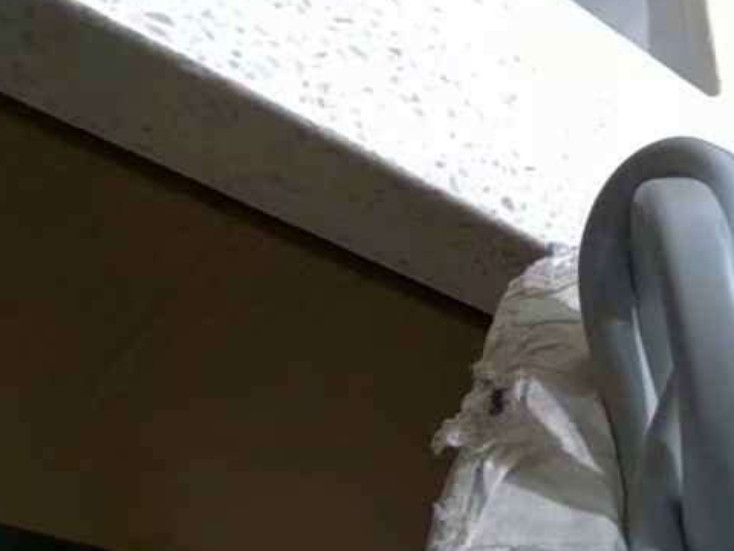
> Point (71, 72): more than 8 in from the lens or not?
Yes.
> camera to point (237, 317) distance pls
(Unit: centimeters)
34.8 cm.
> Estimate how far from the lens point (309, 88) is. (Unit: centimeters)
27.1 cm.
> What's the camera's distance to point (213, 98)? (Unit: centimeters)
26.1 cm.
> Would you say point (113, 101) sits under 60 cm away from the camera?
Yes.
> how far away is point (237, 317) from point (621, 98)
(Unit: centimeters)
15.6 cm.
